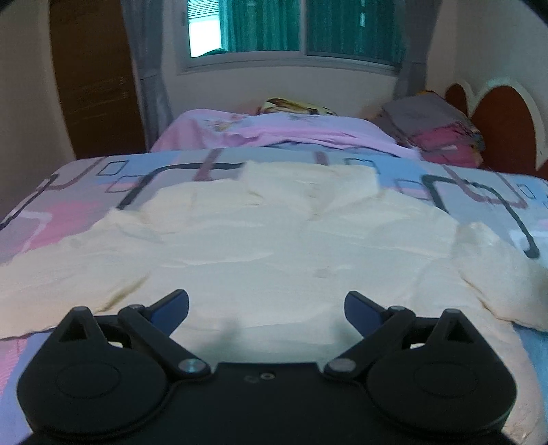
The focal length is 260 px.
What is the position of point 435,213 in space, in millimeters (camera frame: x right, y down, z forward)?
(254, -28, 333)

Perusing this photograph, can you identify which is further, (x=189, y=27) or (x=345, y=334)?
(x=189, y=27)

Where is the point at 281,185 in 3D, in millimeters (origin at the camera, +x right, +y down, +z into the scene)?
(17, -66, 361)

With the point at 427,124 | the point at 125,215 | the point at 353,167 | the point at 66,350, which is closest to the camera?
the point at 66,350

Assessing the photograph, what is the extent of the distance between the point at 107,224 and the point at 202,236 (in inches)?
6.09

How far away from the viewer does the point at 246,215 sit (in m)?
0.323

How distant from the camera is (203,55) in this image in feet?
4.589

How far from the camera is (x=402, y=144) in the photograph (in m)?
1.182

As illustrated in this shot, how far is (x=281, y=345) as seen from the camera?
7.66 inches

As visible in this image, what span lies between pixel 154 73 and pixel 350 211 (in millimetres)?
1706

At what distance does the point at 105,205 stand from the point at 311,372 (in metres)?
0.446

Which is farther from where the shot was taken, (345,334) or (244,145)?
(244,145)

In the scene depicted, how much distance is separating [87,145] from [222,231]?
218.4 cm

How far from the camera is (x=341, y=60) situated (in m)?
1.403

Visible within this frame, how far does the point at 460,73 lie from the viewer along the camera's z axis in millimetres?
1167

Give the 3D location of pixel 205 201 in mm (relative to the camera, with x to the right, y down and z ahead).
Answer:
(-87, -41, 338)

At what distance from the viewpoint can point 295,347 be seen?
0.192 metres

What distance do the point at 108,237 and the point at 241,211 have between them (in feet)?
0.609

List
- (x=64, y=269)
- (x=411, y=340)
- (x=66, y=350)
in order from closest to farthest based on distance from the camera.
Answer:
1. (x=66, y=350)
2. (x=411, y=340)
3. (x=64, y=269)

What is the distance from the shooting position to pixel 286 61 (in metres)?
1.431

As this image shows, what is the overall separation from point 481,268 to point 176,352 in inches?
13.61

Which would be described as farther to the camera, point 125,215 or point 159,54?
point 159,54

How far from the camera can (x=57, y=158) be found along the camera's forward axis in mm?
1615
